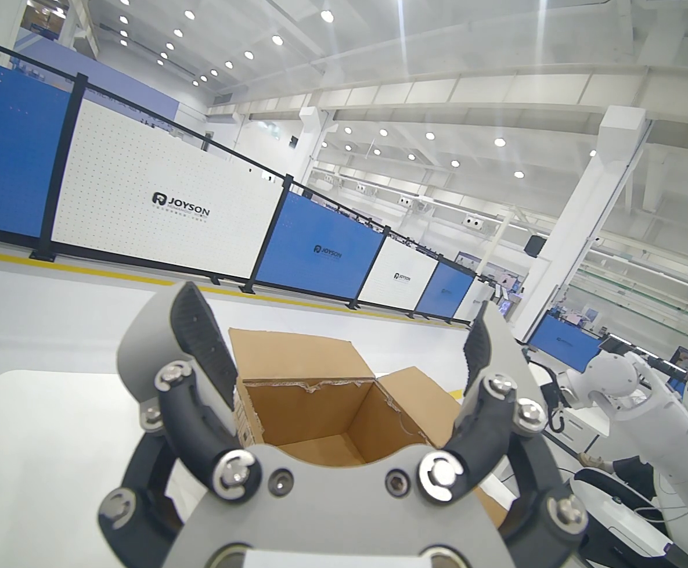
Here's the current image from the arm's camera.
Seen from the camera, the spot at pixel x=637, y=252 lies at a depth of 6.69 meters.
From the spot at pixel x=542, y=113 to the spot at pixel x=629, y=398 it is 8.17 meters.
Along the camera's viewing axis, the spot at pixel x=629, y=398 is 0.46 meters out.
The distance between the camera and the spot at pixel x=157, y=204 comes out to 2.03 meters.
